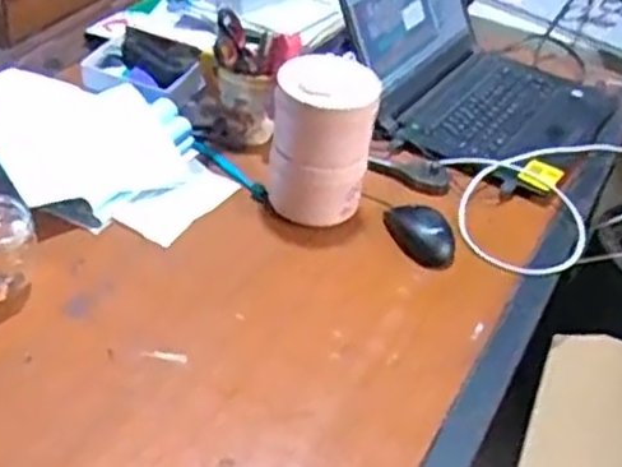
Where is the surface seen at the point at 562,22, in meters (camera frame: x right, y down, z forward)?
(0.470, -0.394, 1.559)

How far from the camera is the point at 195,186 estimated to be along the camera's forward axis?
105.7 cm

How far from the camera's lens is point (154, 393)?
817 mm

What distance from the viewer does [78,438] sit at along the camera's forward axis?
0.761m

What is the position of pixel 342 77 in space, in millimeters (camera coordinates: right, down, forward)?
(37, -185, 988)

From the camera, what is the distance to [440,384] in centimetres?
81.6

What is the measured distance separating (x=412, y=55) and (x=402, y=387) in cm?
65.9

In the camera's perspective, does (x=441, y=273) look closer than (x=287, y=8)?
Yes

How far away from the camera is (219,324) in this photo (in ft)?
2.937

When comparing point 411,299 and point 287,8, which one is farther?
point 287,8

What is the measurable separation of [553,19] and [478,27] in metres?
0.157

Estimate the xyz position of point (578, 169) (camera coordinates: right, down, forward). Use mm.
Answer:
(368, -89, 1151)

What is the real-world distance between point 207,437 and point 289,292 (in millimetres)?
222

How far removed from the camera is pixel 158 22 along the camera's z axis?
1.404 metres

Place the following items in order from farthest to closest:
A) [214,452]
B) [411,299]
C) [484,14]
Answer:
1. [484,14]
2. [411,299]
3. [214,452]

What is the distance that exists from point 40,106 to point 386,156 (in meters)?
0.485

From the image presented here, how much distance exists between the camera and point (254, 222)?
1.022 m

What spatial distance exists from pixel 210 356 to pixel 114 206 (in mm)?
252

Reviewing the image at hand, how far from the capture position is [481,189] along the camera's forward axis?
1.143 m

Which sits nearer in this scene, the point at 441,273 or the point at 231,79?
the point at 441,273

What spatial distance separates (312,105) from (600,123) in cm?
60.3

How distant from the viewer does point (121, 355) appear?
33.60 inches

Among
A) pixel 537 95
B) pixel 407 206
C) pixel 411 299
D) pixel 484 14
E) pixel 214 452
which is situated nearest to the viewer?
pixel 214 452
